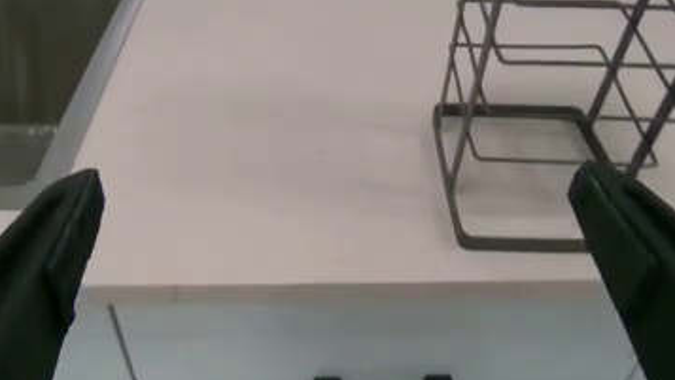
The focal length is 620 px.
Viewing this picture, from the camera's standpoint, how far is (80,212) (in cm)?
11.1

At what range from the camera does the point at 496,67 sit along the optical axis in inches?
21.94

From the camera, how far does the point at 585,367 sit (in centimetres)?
44.9

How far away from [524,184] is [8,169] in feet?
1.77

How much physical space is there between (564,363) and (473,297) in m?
0.13

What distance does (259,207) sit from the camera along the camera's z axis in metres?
0.40

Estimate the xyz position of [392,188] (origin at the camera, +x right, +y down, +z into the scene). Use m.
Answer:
(0.036, -0.001, 0.419)

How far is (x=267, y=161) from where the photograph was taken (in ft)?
1.42

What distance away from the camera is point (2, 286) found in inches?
3.59

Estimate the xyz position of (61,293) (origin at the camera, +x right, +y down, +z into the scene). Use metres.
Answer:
(-0.047, 0.018, 0.101)

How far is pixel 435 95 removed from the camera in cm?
51.3

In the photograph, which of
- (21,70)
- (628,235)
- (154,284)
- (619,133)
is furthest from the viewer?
(21,70)

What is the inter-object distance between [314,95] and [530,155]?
0.17 m

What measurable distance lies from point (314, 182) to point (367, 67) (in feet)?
0.54

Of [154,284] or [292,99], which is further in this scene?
[292,99]

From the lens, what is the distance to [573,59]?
571 millimetres

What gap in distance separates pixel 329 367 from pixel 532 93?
0.911 feet

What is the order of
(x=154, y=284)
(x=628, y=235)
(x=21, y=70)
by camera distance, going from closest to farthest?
(x=628, y=235) < (x=154, y=284) < (x=21, y=70)

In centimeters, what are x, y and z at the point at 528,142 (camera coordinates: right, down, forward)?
(13.8, -3.4, 46.2)

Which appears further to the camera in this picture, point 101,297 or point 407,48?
point 407,48

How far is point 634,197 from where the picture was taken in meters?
0.12

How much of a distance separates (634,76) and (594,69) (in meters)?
0.03
